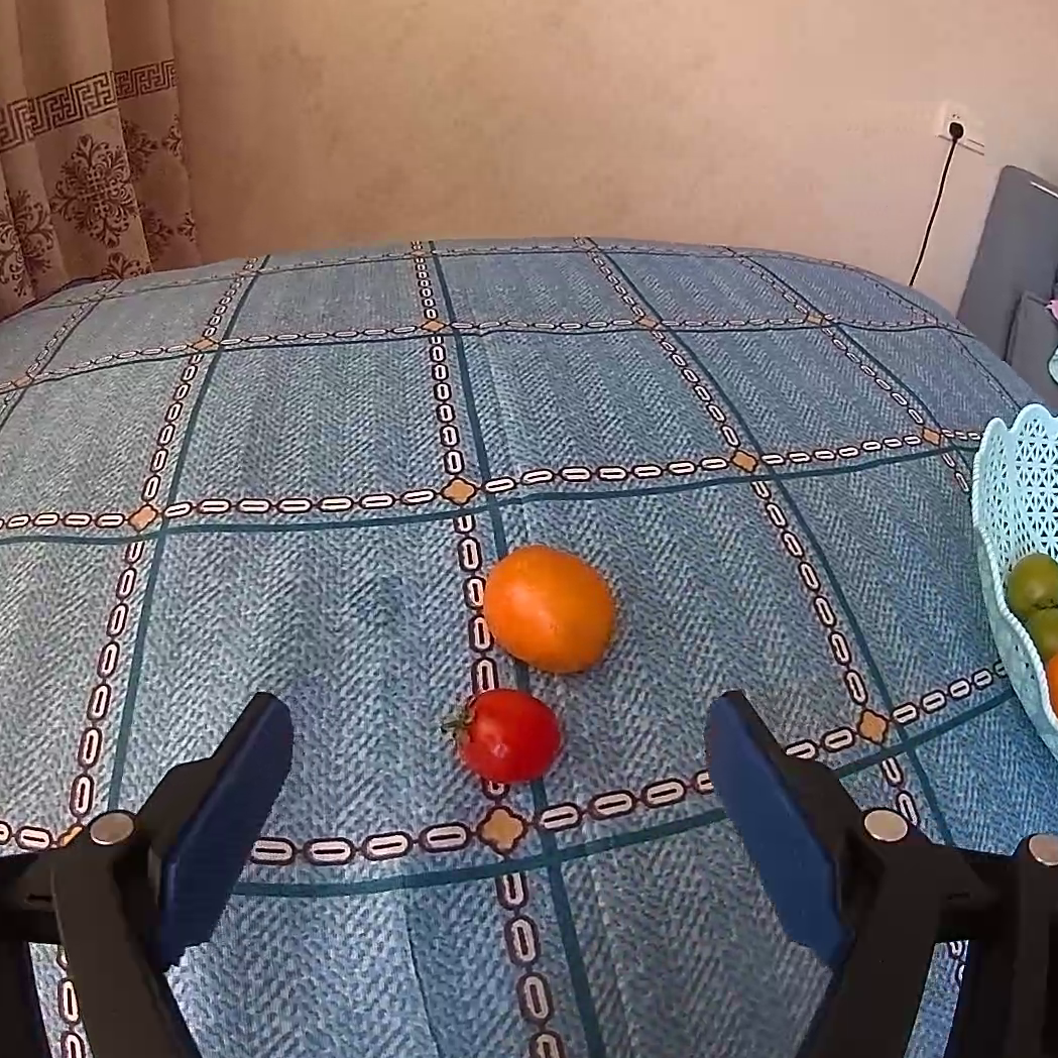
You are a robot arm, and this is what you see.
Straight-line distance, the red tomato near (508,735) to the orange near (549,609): thirty-eight millimetres.
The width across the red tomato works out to twenty-eight millimetres.
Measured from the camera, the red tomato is one hundred fifty-six millimetres away.
